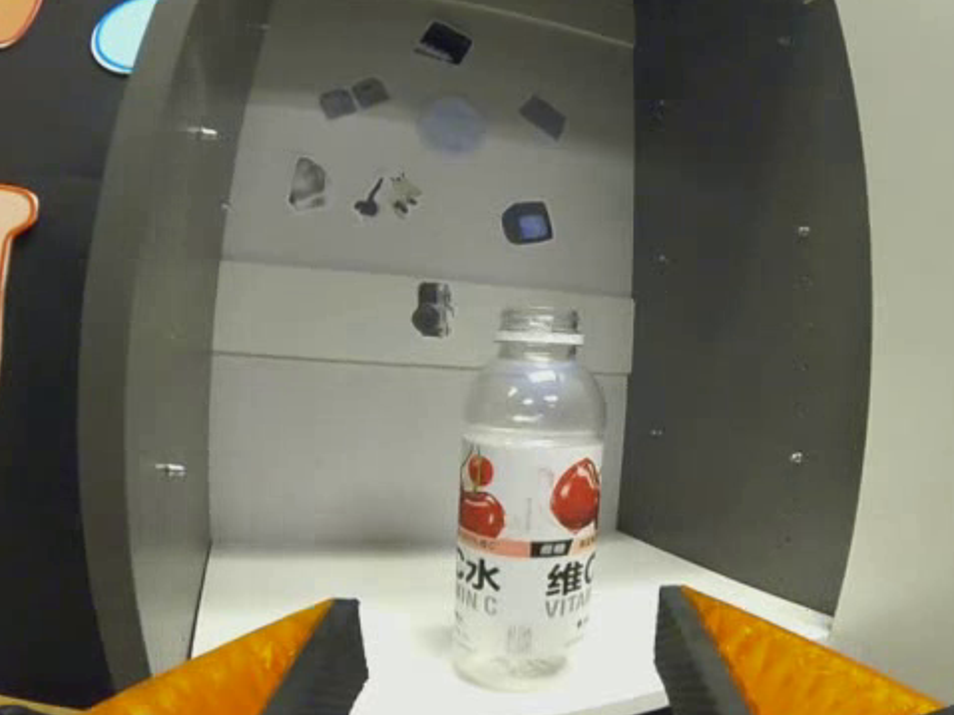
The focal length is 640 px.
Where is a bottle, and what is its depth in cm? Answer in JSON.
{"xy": [518, 528], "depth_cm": 24.7}
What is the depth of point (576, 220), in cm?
55.2
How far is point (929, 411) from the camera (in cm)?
26.4
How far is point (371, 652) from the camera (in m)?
0.279
